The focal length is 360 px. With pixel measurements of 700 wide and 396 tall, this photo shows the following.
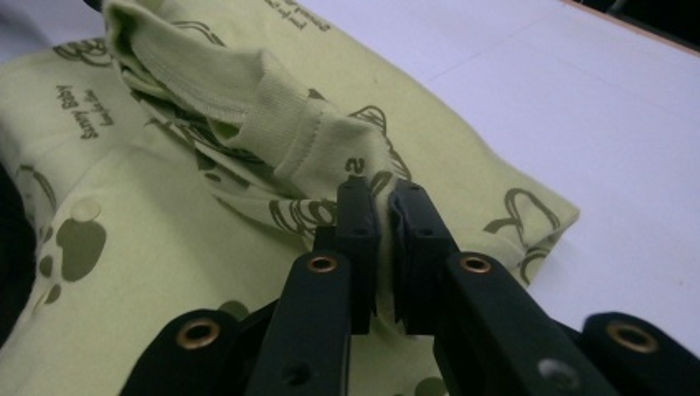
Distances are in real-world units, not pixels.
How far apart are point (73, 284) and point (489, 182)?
0.437 ft

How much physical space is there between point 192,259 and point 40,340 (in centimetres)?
4.0

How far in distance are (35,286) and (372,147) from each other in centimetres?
10.4

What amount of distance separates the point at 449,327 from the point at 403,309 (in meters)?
0.012

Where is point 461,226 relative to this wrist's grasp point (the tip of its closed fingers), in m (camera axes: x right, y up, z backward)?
(0.027, -0.003, -0.002)

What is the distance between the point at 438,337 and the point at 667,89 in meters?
0.357

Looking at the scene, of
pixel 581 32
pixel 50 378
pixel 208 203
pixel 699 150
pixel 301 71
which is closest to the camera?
pixel 50 378

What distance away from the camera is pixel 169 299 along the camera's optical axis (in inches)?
3.84

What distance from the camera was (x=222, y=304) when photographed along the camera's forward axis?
99 mm

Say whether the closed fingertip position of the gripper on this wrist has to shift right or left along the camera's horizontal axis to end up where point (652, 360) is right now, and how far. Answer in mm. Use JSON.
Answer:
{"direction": "right", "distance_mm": 35}

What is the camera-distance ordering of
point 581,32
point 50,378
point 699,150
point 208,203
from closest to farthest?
point 50,378 → point 208,203 → point 699,150 → point 581,32

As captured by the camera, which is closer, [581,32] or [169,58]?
[169,58]

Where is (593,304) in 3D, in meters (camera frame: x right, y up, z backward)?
(0.104, -0.046, -0.152)

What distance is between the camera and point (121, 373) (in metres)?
0.086

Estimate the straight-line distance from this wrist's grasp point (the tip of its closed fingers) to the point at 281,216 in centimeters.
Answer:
3.0

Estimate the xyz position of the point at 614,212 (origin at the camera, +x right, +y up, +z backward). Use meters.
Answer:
(0.144, -0.008, -0.192)

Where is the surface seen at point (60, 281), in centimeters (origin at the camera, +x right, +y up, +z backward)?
(-8.0, -2.3, -9.8)

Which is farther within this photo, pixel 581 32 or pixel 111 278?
pixel 581 32

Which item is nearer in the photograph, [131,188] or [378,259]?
[378,259]

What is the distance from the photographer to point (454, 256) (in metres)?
0.073

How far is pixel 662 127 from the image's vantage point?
10.24 inches

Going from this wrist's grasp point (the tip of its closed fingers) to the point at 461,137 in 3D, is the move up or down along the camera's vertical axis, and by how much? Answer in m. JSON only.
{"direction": "up", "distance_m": 0.031}

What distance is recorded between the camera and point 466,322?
0.062 metres

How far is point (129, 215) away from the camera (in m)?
0.115

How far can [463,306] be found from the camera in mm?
63

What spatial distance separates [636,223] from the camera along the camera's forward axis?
0.189 metres

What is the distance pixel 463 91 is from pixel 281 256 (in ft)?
0.641
